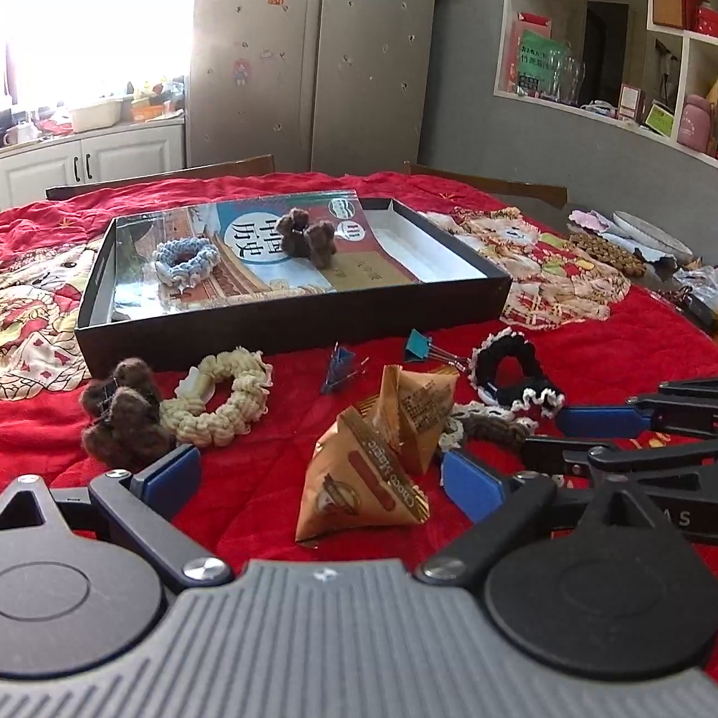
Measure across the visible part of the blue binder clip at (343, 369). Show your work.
Physical span ~ 2.6 cm
Opposite edges: (335, 391), (350, 351)
Apparent span = sqrt((350 - 335)**2 + (391 - 351)**2) = 43 px
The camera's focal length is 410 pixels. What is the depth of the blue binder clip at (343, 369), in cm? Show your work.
Distance = focal length * physical span / apparent span = 410 * 2.6 / 43 = 24.8 cm
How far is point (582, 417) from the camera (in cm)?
19.8
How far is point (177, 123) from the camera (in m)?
1.450
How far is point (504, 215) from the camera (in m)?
0.573
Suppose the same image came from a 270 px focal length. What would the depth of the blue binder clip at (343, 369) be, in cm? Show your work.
Distance = focal length * physical span / apparent span = 270 * 2.6 / 43 = 16.3 cm
